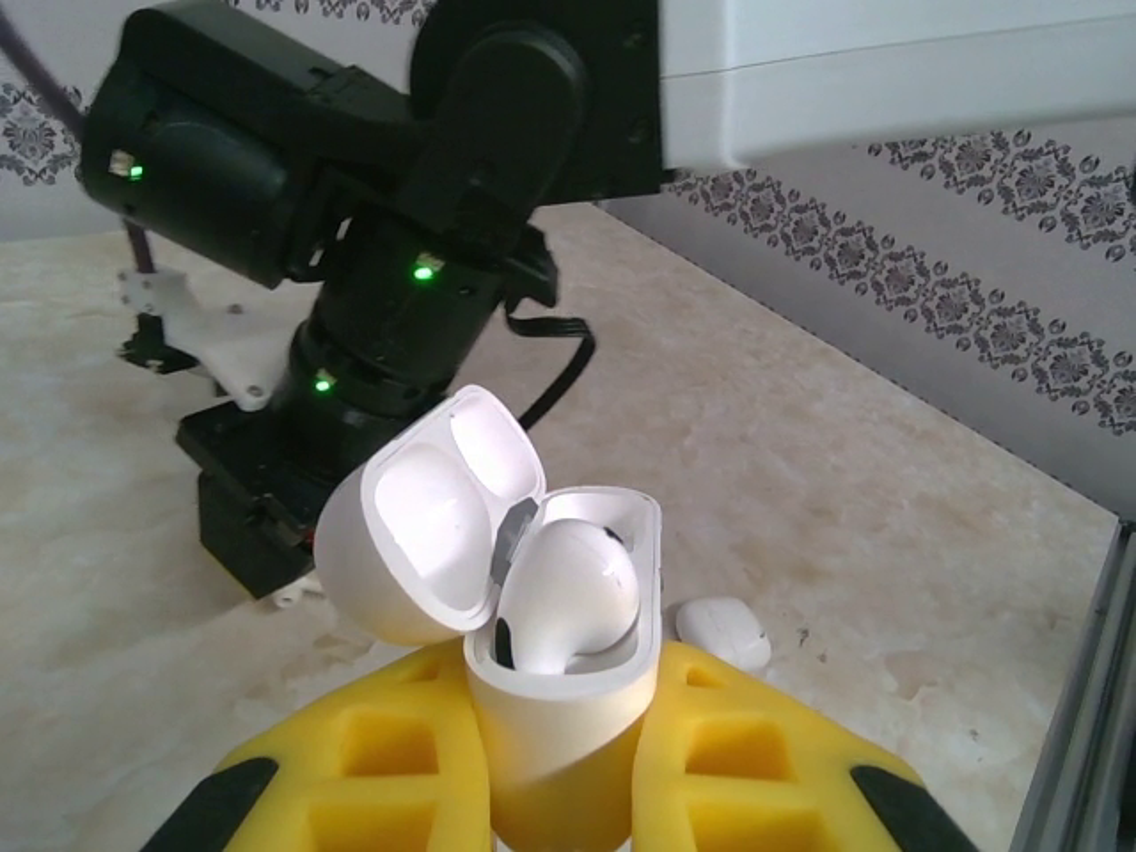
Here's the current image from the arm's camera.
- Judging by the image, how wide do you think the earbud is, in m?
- 0.015m
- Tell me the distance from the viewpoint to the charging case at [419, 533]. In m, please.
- 0.076m
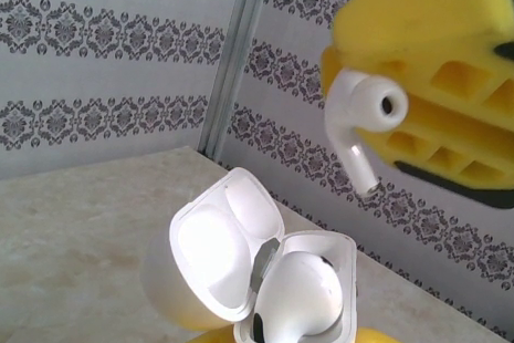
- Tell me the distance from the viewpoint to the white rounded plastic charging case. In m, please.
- 0.075m
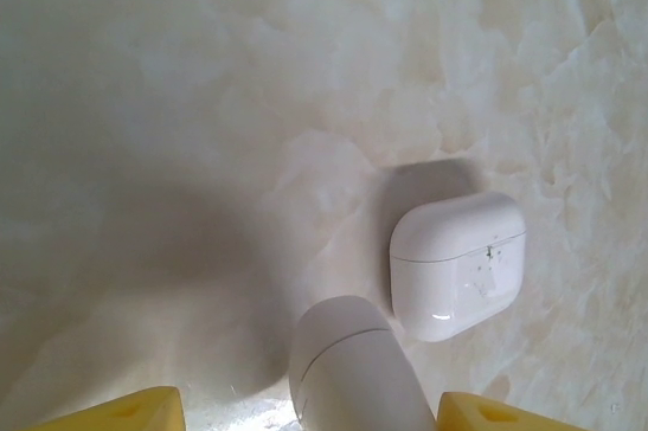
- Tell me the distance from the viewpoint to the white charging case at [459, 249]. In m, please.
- 0.140m
